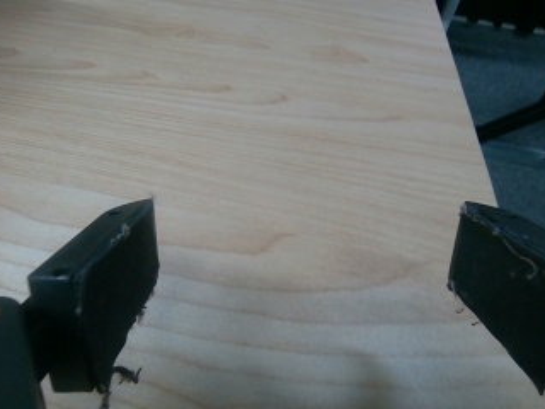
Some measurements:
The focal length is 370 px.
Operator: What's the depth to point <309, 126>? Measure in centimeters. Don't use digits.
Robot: Twenty centimetres.
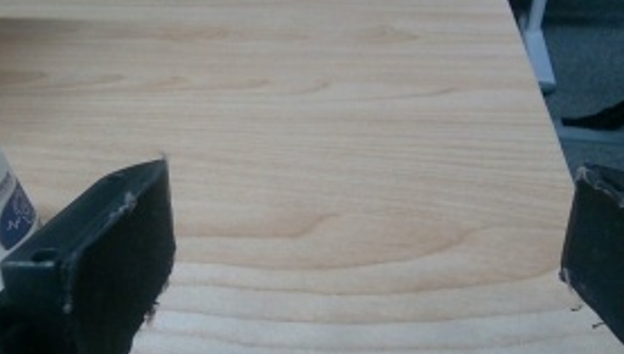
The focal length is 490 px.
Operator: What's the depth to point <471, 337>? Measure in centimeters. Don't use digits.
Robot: Fourteen centimetres.
